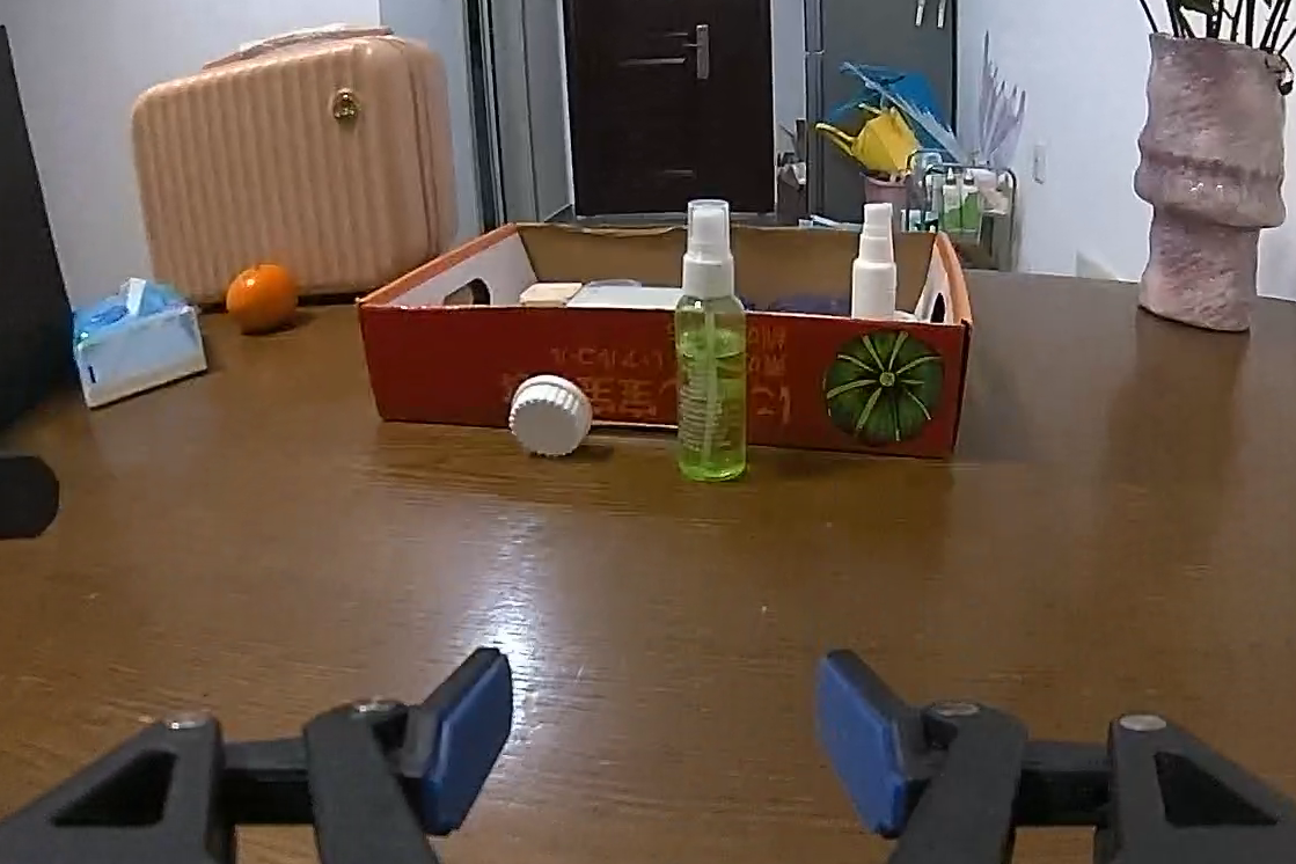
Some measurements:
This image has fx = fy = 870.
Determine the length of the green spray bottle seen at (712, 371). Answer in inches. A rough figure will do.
Roughly 5 inches
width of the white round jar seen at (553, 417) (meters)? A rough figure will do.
Roughly 0.04 meters
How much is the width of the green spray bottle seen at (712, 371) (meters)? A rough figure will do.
Roughly 0.03 meters
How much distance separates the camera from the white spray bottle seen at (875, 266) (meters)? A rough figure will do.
Roughly 0.53 meters
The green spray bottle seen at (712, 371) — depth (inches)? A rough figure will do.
Roughly 15 inches
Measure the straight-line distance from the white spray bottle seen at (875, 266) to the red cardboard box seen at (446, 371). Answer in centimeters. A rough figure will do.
Roughly 27 centimeters
